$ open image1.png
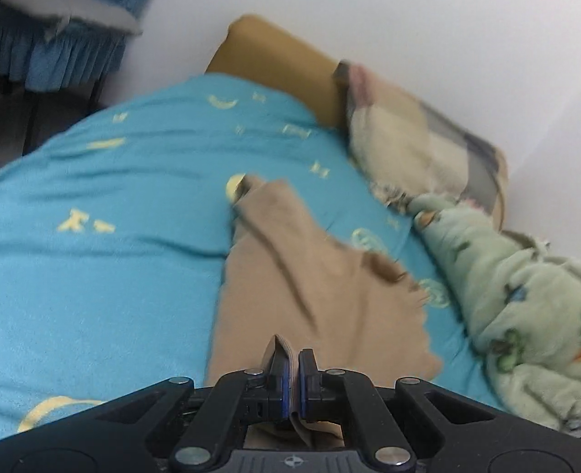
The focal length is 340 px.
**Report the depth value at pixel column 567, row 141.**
93.2 cm

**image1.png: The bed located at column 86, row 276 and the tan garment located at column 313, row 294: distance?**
16.8 cm

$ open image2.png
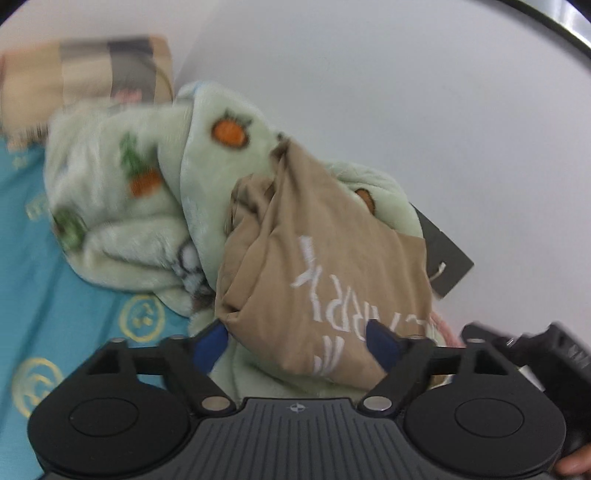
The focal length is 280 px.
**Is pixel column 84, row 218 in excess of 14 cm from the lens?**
Yes

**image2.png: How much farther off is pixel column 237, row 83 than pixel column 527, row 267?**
35.7 cm

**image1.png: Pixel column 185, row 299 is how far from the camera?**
23.5 cm

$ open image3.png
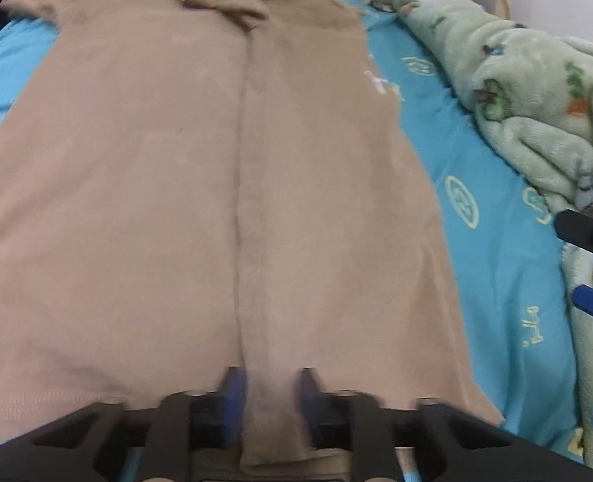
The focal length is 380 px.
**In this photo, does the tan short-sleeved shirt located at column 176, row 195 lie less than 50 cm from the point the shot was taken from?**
Yes

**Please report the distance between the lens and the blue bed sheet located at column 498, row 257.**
39.2 cm

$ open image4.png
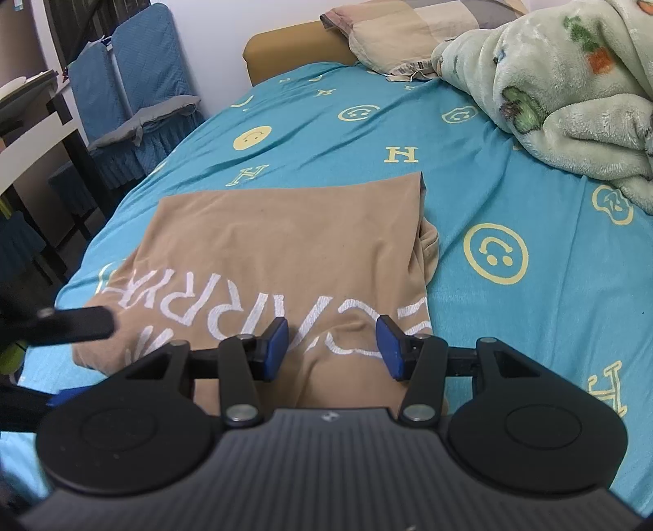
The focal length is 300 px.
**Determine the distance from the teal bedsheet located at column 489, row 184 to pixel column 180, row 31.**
136.9 cm

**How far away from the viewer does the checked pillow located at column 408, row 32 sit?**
66.3 cm

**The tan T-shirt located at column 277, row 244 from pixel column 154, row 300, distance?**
9.8 cm

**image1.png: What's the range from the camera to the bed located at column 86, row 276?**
20.0 cm

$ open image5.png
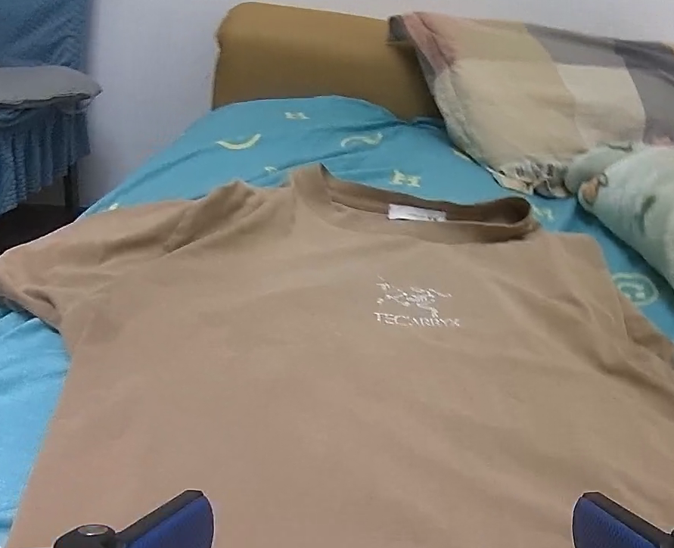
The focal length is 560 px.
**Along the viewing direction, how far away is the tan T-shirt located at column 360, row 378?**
34.8 cm

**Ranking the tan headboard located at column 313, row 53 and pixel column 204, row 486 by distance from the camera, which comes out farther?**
The tan headboard located at column 313, row 53

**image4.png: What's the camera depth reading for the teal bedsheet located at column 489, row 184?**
30.5 cm

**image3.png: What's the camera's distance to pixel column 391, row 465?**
6.3 cm

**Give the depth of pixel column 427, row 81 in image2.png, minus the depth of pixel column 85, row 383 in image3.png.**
23.5 cm

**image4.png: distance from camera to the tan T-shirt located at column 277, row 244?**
22.2 cm

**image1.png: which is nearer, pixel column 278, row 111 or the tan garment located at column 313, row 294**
The tan garment located at column 313, row 294

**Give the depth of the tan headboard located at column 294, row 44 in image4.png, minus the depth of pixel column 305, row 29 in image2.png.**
34.2 cm

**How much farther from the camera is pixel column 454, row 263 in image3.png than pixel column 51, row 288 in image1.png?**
15.7 cm

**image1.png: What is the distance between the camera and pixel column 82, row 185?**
25.9 cm

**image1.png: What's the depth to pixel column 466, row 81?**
96.4 cm

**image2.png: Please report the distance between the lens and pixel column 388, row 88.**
44.2 cm

